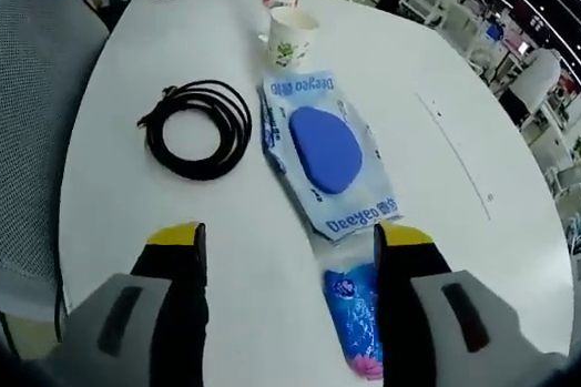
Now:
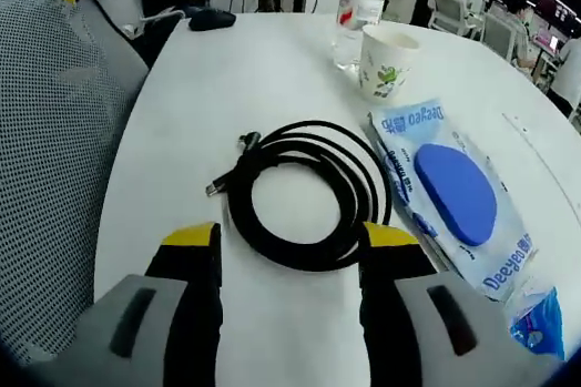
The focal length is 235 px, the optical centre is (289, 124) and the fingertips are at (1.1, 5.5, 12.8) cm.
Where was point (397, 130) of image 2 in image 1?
[284, 93]
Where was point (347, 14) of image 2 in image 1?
out of view
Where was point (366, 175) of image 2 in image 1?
[243, 121]
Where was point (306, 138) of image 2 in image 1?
[206, 92]
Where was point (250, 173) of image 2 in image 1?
[164, 114]
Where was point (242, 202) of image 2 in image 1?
[156, 133]
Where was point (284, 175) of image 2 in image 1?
[187, 116]
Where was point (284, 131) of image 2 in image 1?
[190, 86]
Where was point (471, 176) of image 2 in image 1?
[342, 138]
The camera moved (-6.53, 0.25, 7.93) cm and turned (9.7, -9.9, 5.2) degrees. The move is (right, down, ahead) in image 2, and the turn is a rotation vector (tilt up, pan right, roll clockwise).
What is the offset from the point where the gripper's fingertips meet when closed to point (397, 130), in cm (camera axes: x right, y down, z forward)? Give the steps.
Same point in image 1: (284, 93)
Lens distortion: too large to triangulate
Depth by eye ≈ 22.1 cm
Right of the camera ≈ 10.9 cm
Down from the camera ≈ 0.5 cm
Offset = (right, down, depth) - fingertips = (10.9, 0.5, 22.1) - (1.1, 5.5, 12.8) = (9.8, -5.0, 9.3) cm
If I closed now, would that point be between the fingertips? no
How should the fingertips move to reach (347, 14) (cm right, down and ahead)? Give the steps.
Same point in image 1: out of view, so can't triangulate
Depth by eye ≈ 27.9 cm
Right of the camera ≈ 7.6 cm
Down from the camera ≈ -14.5 cm
Offset = (right, down, depth) - fingertips = (7.6, -14.5, 27.9) - (1.1, 5.5, 12.8) = (6.5, -20.0, 15.1) cm
If I closed now, would that point be between the fingertips? no
